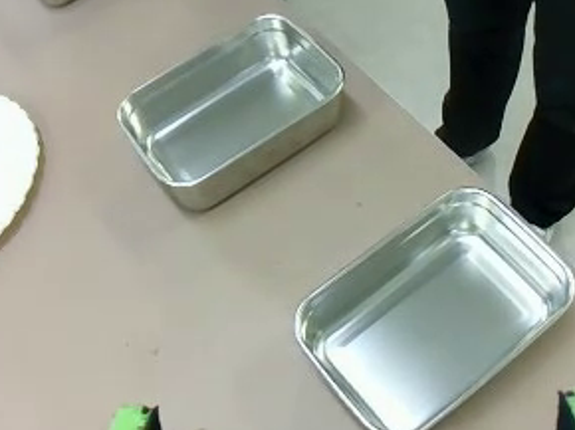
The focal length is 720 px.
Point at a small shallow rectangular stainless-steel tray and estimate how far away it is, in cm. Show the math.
Pixel: (455, 294)
Endpoints: (335, 389), (532, 232)
Apparent size = √((532 - 335)² + (389 - 232)²) = 252 px
True size ≈ 18.8 cm
Distance from the camera = focal length × true size / apparent size = 720 × 18.8 / 252 = 53.7 cm
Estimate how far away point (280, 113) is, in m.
0.662
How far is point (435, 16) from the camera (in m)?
1.961
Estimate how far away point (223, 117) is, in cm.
66.8
